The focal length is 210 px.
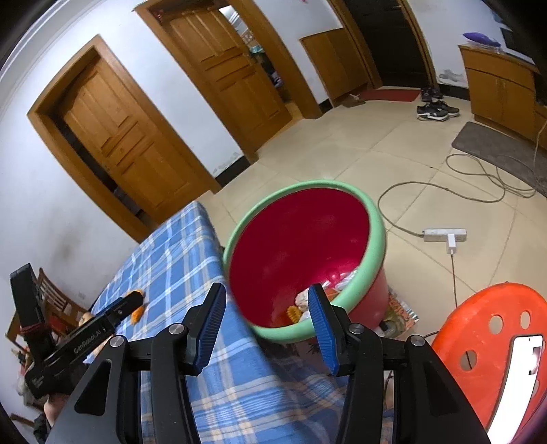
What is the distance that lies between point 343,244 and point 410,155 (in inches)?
39.35

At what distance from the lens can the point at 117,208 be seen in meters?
1.626

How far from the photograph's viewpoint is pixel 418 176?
33.33 inches

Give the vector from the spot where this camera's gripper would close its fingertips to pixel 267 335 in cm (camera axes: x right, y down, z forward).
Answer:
(-0.3, 7.2, 7.8)

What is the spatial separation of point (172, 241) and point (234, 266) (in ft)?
0.552

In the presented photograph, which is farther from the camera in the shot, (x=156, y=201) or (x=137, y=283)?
(x=156, y=201)

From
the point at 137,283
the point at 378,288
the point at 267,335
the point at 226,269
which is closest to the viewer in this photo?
the point at 267,335

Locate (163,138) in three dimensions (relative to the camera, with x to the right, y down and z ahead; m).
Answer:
(-0.975, -0.882, 1.639)

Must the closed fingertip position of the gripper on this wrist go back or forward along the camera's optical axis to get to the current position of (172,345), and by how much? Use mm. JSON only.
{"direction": "back", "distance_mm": 65}

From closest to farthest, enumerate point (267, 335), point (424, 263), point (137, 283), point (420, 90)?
point (267, 335)
point (137, 283)
point (424, 263)
point (420, 90)

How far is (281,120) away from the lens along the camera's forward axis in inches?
87.32

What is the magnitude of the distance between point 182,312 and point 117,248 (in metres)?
1.983

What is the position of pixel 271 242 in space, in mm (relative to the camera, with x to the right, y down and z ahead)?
(5, 17, 391)

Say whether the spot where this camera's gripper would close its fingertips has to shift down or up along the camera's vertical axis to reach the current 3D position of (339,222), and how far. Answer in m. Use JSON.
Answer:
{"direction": "up", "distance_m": 0.055}

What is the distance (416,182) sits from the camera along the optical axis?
32.98 inches

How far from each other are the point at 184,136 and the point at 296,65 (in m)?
1.303

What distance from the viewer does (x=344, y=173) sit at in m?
1.171

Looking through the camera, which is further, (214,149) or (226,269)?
(214,149)

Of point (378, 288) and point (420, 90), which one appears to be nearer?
point (378, 288)

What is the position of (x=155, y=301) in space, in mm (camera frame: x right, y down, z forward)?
(-197, 119, 317)

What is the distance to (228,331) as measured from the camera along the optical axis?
0.679 ft

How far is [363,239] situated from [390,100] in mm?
2060

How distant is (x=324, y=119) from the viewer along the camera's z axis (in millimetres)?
1866

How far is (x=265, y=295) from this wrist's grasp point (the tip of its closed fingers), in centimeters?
27.7

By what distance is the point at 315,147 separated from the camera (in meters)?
1.550

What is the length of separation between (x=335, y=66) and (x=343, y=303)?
8.264 ft

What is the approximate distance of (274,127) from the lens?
219.3cm
